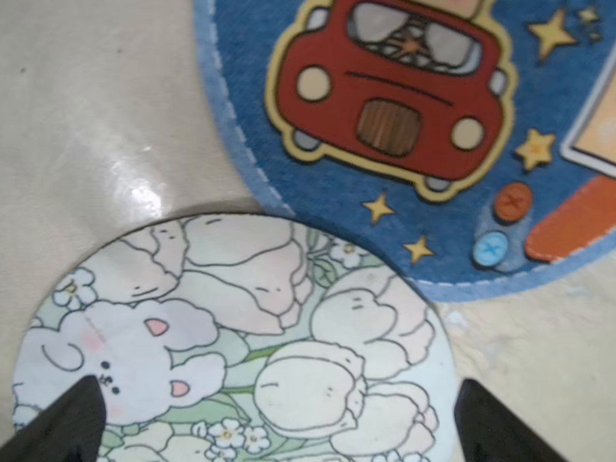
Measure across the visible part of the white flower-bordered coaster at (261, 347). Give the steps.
Actual span ~ 17.0 cm
Opposite edges: (16, 368), (454, 368)
Span in pixels = 454 - 16 = 438 px
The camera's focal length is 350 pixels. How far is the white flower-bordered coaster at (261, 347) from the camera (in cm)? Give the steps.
Depth = focal length * actual span / span in pixels = 350 * 17.0 / 438 = 13.6 cm
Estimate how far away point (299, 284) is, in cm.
12.7
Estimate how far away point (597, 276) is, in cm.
13.5
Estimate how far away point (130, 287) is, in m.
0.13
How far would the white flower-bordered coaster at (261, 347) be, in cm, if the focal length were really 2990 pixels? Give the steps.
Depth = focal length * actual span / span in pixels = 2990 * 17.0 / 438 = 116.1 cm
